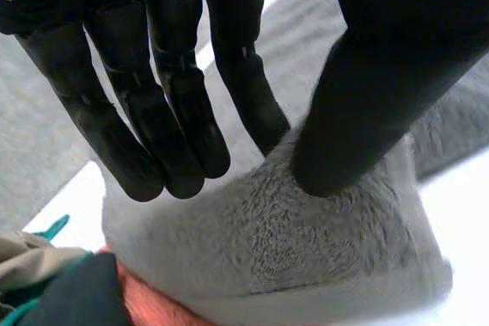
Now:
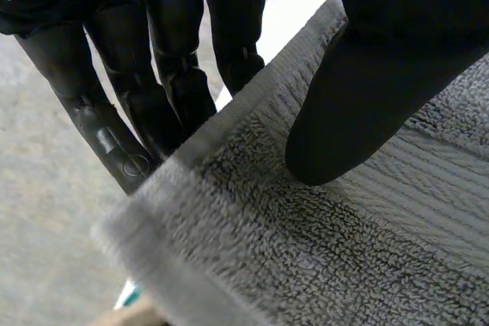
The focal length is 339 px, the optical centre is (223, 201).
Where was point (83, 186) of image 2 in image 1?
out of view
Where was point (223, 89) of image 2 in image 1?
hidden
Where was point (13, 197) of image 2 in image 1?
out of view
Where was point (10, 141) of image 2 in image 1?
out of view
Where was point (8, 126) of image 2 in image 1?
out of view
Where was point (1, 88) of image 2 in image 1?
out of view
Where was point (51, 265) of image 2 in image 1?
out of view
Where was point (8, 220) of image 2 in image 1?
out of view
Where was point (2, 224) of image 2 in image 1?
out of view
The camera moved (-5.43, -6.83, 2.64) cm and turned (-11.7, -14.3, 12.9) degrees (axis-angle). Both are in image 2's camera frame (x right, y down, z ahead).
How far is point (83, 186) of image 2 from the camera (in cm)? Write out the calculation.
Match in image 1: out of view, so can't triangulate
Depth: about 52.6 cm
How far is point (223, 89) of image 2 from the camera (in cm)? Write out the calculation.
Match in image 1: hidden, so can't triangulate
Depth: about 58.0 cm
